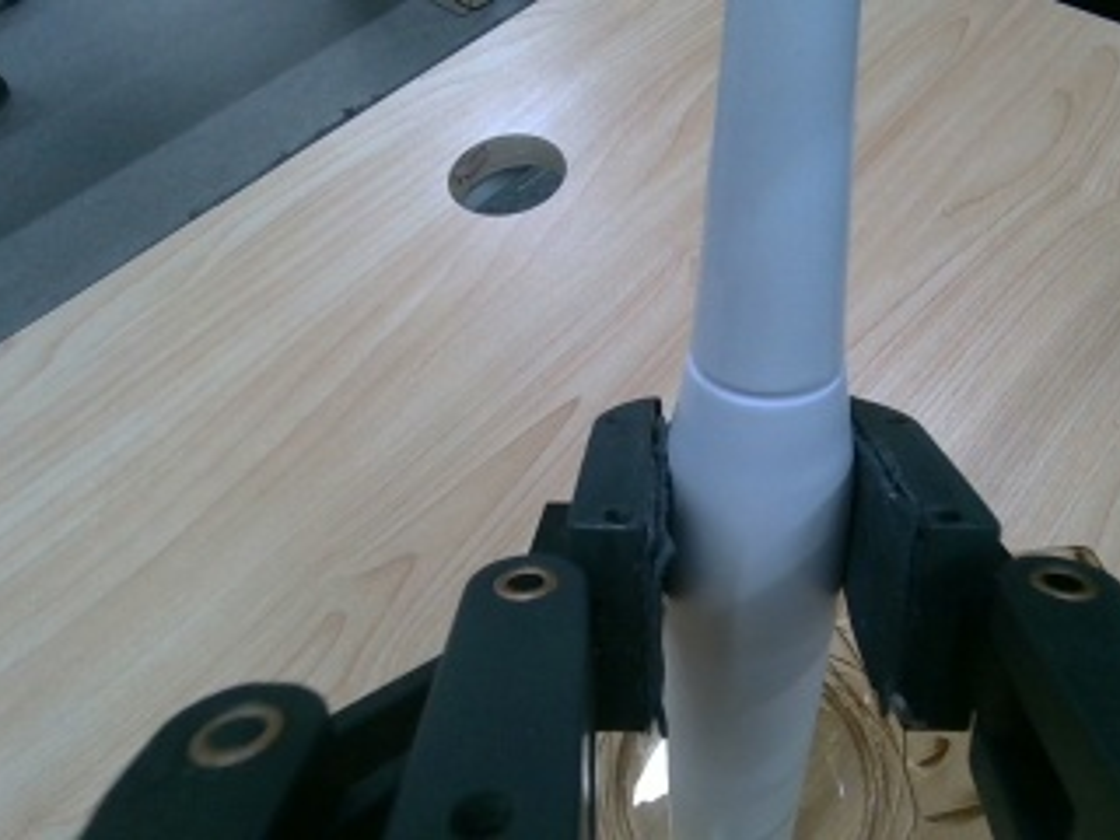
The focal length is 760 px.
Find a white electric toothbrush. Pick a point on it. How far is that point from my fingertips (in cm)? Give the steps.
Where the fingertips would meet: pixel (737, 470), depth ≈ 11.4 cm
White electric toothbrush: pixel (761, 421), depth ≈ 8.6 cm
Forward = object depth − fingertip depth = 8.6 − 11.4 = -2.8 cm
Right of the fingertips ≈ 0.0 cm
Down from the fingertips ≈ -0.7 cm
Straight-line distance = √(forward² + right² + down²) = √((-2.8)² + 0.0² + (-0.7)²) = 2.9 cm
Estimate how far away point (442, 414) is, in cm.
25.7
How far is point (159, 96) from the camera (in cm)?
131.7
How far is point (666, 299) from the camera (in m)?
0.28
